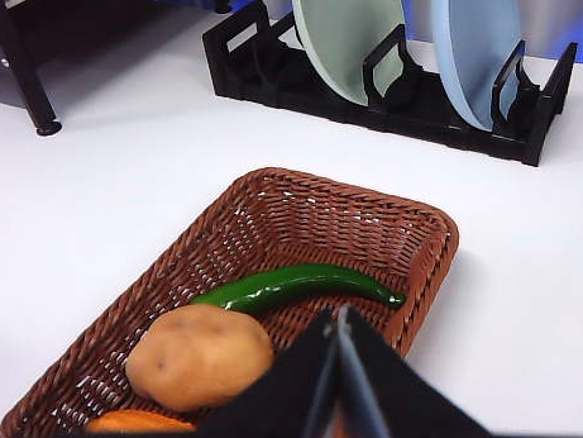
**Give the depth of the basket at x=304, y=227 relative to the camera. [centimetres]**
49.6

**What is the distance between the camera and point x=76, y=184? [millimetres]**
635

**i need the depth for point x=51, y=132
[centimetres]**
72.0

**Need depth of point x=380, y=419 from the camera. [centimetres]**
8.2

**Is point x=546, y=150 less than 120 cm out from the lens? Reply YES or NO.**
YES

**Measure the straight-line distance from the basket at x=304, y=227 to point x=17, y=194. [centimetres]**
33.2

